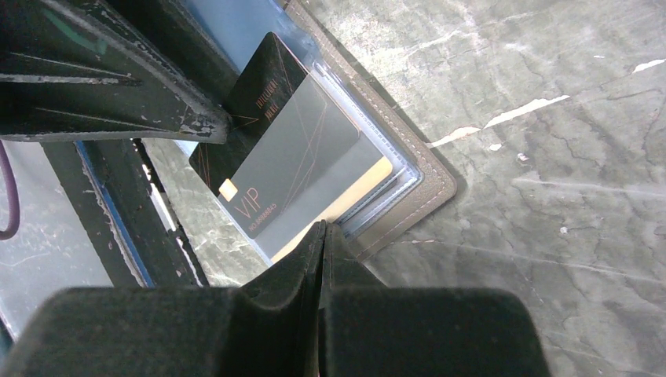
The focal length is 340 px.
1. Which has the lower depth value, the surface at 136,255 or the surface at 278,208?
surface at 278,208
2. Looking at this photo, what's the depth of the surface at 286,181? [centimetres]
15.1
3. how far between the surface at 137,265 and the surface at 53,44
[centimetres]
19.7
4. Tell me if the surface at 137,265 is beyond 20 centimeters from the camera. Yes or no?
yes
